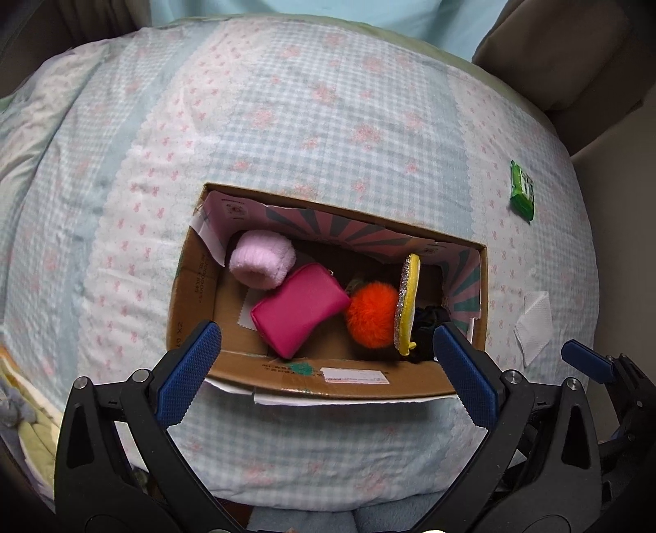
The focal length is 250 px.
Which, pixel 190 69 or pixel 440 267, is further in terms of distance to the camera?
pixel 190 69

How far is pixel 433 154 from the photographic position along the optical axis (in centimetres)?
39.6

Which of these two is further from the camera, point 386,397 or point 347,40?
point 347,40

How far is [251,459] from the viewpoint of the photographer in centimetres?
24.1

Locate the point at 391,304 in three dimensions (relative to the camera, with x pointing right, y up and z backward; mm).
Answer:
(67, -56, -261)

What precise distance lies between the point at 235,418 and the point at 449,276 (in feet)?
1.112

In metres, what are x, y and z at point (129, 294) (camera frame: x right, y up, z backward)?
(-0.280, -0.060, -0.270)

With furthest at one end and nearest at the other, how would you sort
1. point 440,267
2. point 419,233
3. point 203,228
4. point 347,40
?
point 347,40
point 440,267
point 419,233
point 203,228

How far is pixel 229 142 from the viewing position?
343 mm

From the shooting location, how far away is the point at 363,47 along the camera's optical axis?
0.438 m

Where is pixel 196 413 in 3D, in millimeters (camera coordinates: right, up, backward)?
(-174, -212, -249)

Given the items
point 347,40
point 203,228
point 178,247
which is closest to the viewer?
point 203,228

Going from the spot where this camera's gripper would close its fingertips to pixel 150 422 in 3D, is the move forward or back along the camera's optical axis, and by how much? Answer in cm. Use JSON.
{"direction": "back", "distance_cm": 8.5}

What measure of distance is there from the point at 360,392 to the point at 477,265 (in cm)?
18.9

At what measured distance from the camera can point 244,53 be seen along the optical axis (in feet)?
1.284

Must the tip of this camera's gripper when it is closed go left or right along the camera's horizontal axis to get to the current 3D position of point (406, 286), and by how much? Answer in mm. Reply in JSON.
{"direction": "right", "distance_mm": 74}

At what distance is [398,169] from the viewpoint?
376 mm

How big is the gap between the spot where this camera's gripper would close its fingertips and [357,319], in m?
0.144

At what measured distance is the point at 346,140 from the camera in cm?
37.3

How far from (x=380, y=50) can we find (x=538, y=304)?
65.2cm

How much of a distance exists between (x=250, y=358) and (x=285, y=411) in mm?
92

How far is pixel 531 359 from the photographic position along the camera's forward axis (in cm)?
33.4

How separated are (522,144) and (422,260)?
1.611ft

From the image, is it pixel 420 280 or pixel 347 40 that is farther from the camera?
pixel 347 40

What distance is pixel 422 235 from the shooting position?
25.4 centimetres

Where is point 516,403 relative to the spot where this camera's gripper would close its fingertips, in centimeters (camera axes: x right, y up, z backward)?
(5.8, -1.2, 8.0)

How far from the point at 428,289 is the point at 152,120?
1.783 ft
